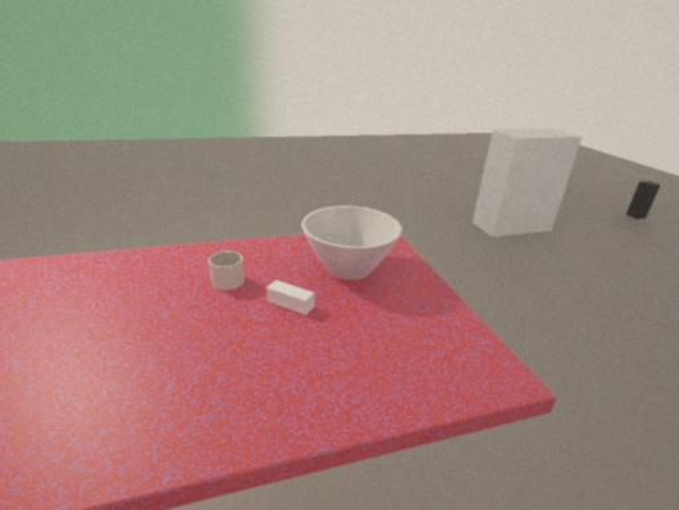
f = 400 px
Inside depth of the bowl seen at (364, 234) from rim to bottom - 8.3 centimeters
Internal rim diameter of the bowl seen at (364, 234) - 16.2 centimeters
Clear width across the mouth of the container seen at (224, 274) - 5.0 centimeters
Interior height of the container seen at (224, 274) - 3.6 centimeters
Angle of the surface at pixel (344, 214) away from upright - 24 degrees
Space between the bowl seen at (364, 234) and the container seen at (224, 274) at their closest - 11.0 centimeters
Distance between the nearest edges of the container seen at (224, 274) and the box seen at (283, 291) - 6.4 centimeters
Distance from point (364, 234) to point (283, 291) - 22.3 centimeters
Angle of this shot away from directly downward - 61 degrees
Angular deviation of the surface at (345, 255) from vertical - 24 degrees
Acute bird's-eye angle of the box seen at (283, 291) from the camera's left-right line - 27 degrees
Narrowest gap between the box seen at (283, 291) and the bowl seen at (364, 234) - 7.0 centimeters
